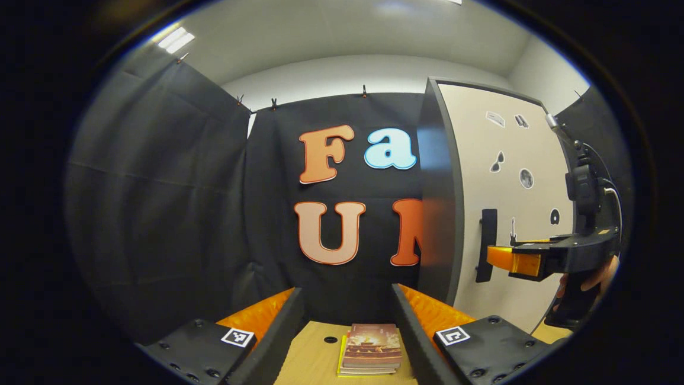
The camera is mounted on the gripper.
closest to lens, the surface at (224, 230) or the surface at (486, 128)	surface at (486, 128)
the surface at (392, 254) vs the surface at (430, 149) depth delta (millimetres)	238
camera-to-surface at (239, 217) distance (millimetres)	744
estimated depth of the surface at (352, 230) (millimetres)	749
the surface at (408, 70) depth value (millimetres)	1182
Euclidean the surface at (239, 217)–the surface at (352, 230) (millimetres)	500
